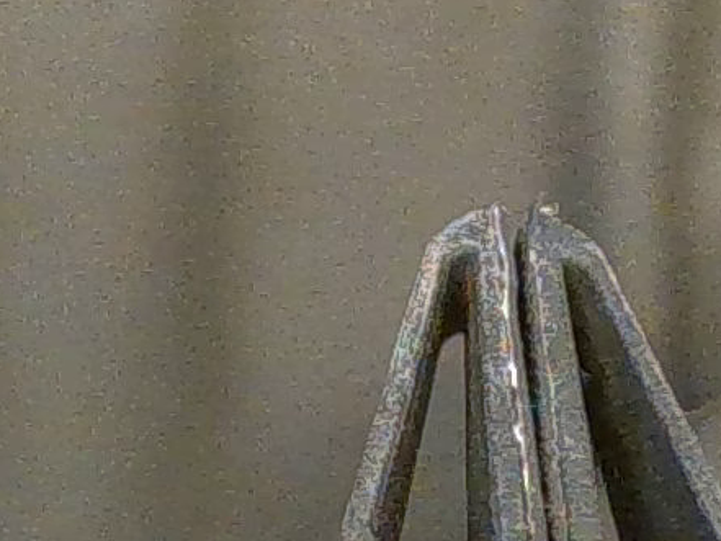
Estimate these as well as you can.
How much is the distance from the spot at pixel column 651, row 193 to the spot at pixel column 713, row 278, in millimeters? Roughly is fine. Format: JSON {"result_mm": 17}
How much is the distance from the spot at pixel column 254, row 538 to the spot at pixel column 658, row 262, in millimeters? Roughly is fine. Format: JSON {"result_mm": 77}
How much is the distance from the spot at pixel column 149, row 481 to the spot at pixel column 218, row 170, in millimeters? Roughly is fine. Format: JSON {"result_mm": 49}
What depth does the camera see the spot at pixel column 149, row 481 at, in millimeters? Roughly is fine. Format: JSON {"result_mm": 161}
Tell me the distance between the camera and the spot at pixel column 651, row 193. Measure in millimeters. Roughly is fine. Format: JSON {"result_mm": 172}
